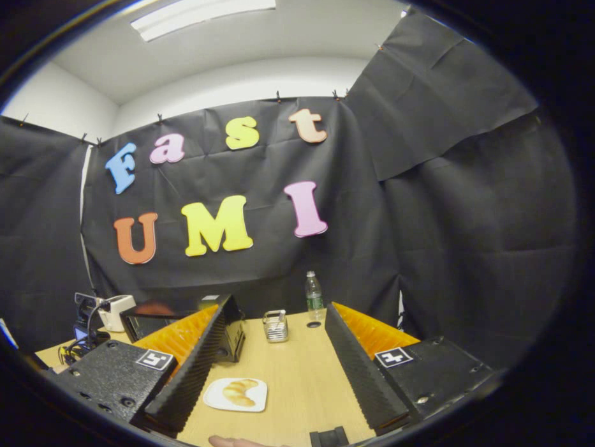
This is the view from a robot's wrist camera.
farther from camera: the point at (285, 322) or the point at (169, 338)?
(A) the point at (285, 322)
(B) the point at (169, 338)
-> A
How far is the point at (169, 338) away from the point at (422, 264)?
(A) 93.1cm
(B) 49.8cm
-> A
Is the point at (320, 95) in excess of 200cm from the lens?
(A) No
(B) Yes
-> A
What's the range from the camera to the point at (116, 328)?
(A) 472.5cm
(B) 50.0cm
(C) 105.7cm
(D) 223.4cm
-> B
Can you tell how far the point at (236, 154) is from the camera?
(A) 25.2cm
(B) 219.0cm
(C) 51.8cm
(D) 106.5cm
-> D
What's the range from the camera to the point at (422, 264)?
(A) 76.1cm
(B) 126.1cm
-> A
